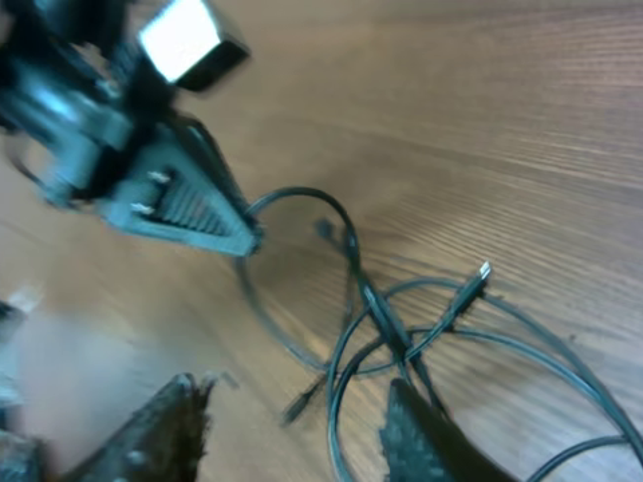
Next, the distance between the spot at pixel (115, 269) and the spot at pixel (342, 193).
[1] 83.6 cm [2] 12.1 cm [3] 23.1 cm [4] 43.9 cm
[4] 43.9 cm
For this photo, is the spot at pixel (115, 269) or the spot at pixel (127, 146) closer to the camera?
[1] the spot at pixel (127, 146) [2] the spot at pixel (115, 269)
[1] the spot at pixel (127, 146)
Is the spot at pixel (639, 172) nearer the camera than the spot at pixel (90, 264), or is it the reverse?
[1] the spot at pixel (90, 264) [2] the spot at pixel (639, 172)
[2] the spot at pixel (639, 172)
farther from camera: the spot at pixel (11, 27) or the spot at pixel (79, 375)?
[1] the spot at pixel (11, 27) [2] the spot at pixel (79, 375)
[2] the spot at pixel (79, 375)
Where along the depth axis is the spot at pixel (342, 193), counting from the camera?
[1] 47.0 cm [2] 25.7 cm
[1] 47.0 cm
